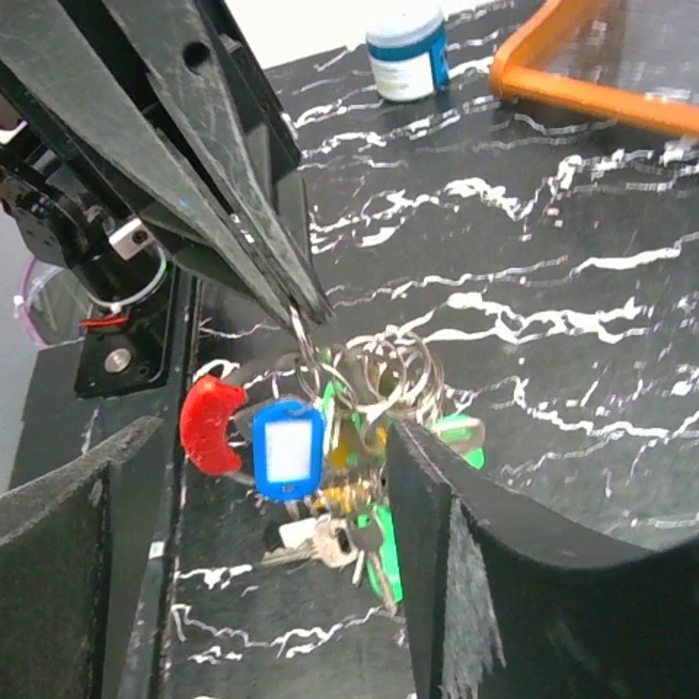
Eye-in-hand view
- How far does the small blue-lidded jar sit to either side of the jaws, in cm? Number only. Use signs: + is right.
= +9.2
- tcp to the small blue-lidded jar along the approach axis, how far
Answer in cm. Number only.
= 42.8
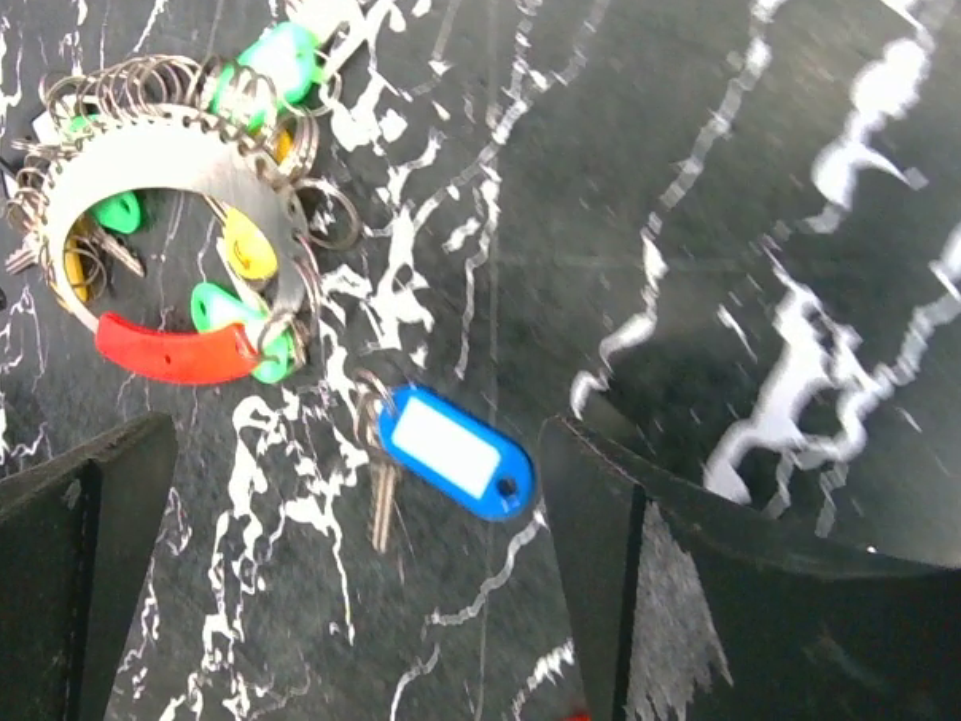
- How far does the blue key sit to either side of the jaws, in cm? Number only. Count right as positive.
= +2.1
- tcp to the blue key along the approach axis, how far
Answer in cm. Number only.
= 2.1
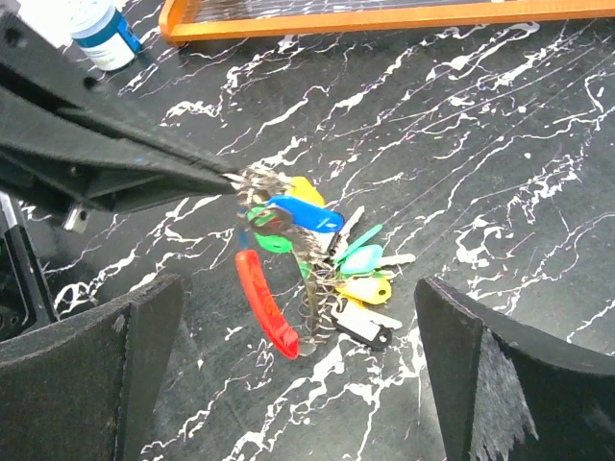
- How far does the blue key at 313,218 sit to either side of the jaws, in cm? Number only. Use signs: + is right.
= +0.6
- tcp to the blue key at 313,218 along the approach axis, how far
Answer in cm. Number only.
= 8.4
